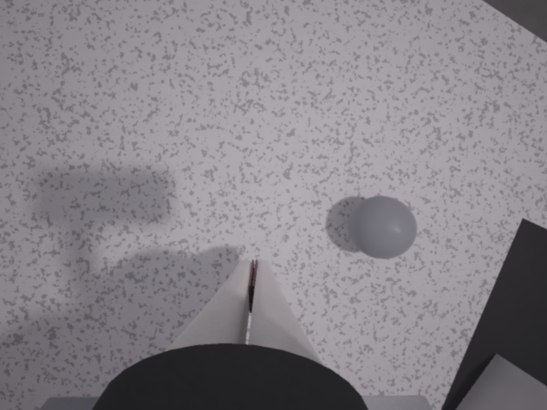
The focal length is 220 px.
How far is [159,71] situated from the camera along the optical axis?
155 mm

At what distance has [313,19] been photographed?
0.520 feet

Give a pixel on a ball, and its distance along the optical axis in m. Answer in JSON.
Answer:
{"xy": [382, 227], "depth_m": 0.123}

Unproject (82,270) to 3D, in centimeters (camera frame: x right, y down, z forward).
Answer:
(-13.1, 4.5, 15.4)

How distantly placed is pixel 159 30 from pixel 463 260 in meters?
0.273

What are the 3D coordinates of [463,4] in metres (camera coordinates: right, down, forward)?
(0.139, -0.147, 0.163)

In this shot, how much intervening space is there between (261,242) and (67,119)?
0.515ft

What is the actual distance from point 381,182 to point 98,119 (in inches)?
8.02

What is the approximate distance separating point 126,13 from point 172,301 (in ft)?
0.660

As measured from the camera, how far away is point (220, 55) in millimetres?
156

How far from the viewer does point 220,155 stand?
15.7 centimetres

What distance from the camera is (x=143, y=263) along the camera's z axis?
0.511 feet

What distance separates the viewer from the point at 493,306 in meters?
0.166

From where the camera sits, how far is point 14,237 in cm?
15.2

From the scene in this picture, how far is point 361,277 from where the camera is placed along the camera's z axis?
162mm
